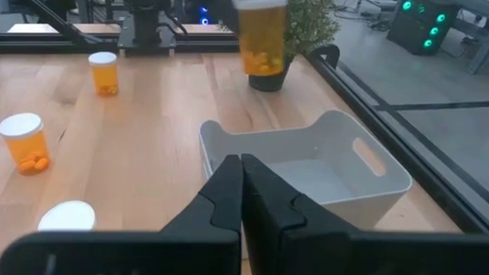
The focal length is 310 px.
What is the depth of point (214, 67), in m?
0.645
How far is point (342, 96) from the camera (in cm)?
57.0
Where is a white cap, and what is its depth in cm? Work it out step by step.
Location: (70, 216)
Edges: (43, 215), (94, 215)
Size in pixels = 94 - 43 = 51 px
Real size ≈ 4.3 cm
Depth = focal length * real size / size in pixels = 310 * 4.3 / 51 = 26.1 cm
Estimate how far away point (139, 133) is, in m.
0.454
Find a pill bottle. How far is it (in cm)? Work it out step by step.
Location: (22, 126)
Edges: (14, 114), (42, 170)
Size in pixels = sqrt((42 - 14)^2 + (170 - 114)^2) = 63 px
Real size ≈ 7.6 cm
Depth = focal length * real size / size in pixels = 310 * 7.6 / 63 = 37.4 cm
